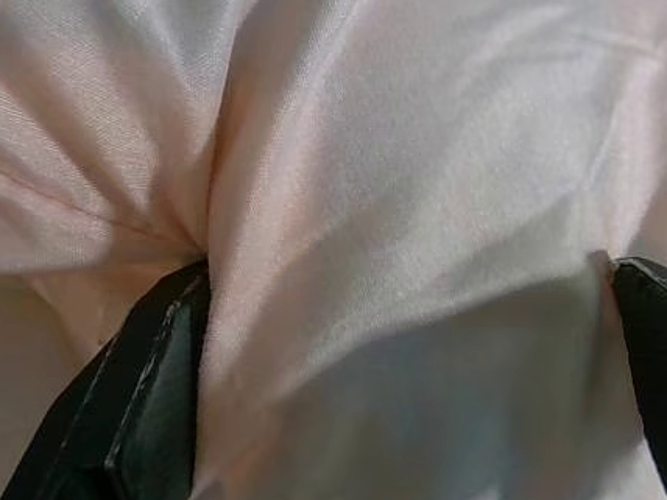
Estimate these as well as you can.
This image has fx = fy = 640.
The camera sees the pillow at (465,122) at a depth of 3.8 in.
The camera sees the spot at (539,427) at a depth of 4.0 in.
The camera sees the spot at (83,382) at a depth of 3.2 in.
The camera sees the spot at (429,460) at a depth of 3.9 in.
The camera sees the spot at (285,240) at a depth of 3.7 in.
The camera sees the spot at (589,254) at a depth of 4.2 in.
